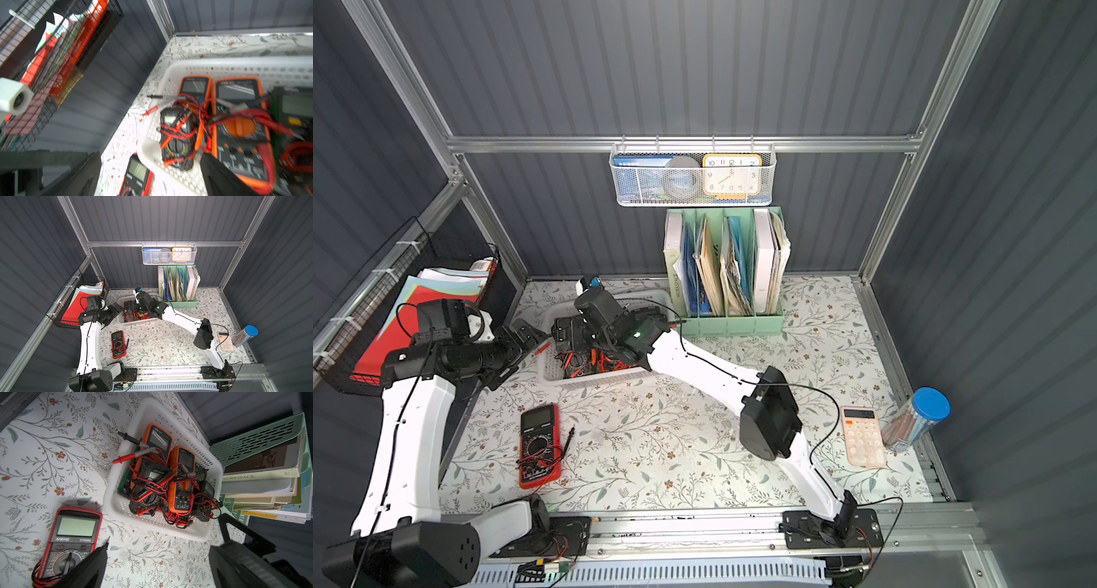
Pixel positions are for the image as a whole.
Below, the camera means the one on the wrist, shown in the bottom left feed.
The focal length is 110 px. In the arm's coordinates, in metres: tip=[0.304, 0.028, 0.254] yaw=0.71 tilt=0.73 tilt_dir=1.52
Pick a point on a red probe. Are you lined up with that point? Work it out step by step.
Red probe: at (125, 458)
Going straight down, the gripper lands at: (119, 520)
Error right in the image ≈ 0.007 m
Error up in the image ≈ 0.110 m
Image right, in the arm's axes = (cos(yaw), sin(yaw)) = (cos(0.71), sin(0.71)) = (0.758, 0.652)
Image up, in the arm's axes = (-sin(yaw), cos(yaw)) = (-0.652, 0.758)
Move = error right · image right + error up · image up = 0.007 · (0.758, 0.652) + 0.110 · (-0.652, 0.758) = (-0.066, 0.088) m
Goal = tip + move = (0.304, 0.028) + (-0.066, 0.088) = (0.238, 0.116) m
Length of the move = √((-0.066)² + 0.088²) = 0.110 m
Lined up (within 0.02 m)? 0.110 ≥ 0.02, so no
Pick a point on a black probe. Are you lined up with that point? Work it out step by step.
Black probe: at (130, 438)
Going straight down, the gripper lands at: (119, 520)
Error right in the image ≈ 0.017 m
Error up in the image ≈ 0.147 m
Image right, in the arm's axes = (cos(yaw), sin(yaw)) = (cos(0.71), sin(0.71)) = (0.758, 0.652)
Image up, in the arm's axes = (-sin(yaw), cos(yaw)) = (-0.652, 0.758)
Move = error right · image right + error up · image up = 0.017 · (0.758, 0.652) + 0.147 · (-0.652, 0.758) = (-0.083, 0.123) m
Goal = tip + move = (0.304, 0.028) + (-0.083, 0.123) = (0.221, 0.151) m
Length of the move = √((-0.083)² + 0.123²) = 0.148 m
Lined up (within 0.02 m)? 0.148 ≥ 0.02, so no
